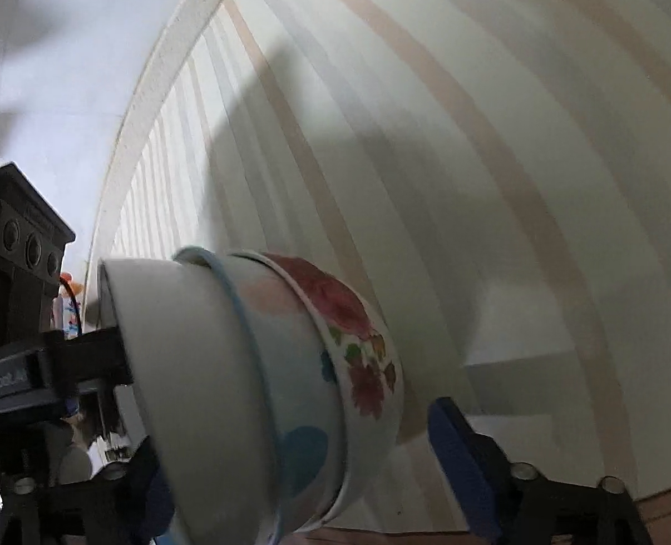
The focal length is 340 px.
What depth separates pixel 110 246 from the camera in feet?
1.839

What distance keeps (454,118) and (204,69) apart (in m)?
0.262

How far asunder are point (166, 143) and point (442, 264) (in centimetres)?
33.3

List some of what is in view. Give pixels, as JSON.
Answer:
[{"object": "stacked bowls", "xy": [265, 405]}]

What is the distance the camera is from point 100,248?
559 mm

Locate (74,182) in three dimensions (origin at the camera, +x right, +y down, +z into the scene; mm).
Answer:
(-398, -154, 402)

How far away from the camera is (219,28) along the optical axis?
0.818 ft

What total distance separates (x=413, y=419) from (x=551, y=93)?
0.466ft

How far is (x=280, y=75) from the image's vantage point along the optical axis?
188mm

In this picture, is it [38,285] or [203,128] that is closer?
[38,285]

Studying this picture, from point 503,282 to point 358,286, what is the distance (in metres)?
0.065

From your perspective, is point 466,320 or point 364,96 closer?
point 466,320

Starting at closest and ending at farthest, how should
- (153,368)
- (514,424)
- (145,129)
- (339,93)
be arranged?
(153,368), (514,424), (339,93), (145,129)

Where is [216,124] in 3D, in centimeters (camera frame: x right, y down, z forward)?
(-9.3, -12.1, 24.3)

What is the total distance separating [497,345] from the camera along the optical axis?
111mm

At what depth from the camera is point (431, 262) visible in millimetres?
129

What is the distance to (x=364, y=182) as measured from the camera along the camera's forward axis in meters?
0.150

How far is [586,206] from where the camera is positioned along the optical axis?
0.088 meters
